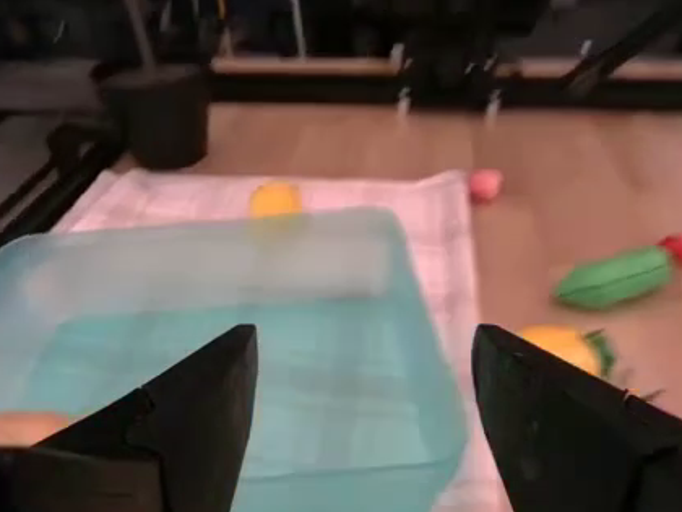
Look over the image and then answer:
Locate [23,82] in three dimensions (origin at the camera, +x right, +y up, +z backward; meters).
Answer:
(-1.868, 1.021, -2.992)

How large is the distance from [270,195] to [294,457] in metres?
0.215

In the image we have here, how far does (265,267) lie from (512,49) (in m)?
0.706

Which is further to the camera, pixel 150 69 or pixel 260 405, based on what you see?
pixel 150 69

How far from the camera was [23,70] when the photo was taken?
3148 millimetres

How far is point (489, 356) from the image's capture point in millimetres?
96

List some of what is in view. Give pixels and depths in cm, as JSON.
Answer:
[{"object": "tupperware", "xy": [299, 382], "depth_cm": 31.7}]

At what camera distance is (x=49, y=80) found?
3.003 metres

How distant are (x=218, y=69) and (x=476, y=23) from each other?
35.0 centimetres

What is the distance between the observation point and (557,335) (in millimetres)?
294

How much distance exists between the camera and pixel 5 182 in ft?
6.852

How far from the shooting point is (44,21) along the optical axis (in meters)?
3.200

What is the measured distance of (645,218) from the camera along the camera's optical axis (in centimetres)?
45.4

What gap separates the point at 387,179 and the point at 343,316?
197 mm

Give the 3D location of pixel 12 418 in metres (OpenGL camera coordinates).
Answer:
(-0.162, -0.080, -0.251)

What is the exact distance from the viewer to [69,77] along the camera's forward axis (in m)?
3.017

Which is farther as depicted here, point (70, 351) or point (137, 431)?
point (70, 351)

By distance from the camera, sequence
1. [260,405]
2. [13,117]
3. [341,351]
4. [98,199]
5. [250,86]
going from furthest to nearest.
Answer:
[13,117], [250,86], [98,199], [341,351], [260,405]
